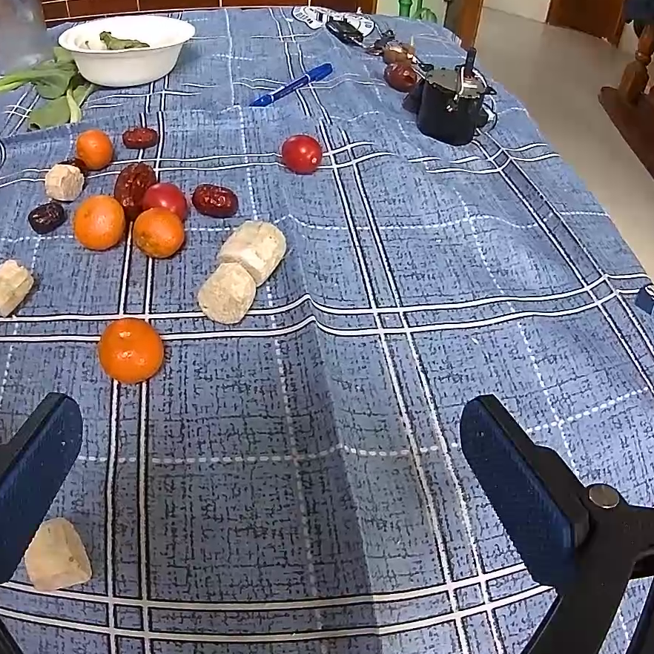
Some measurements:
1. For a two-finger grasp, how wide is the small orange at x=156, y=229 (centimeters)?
about 3.3cm
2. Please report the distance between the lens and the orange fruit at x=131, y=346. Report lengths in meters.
about 0.214m
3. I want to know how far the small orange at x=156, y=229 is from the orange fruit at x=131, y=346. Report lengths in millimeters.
about 82mm
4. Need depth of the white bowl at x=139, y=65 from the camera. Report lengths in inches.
about 16.6in
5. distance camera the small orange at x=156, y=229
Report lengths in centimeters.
about 26.9cm
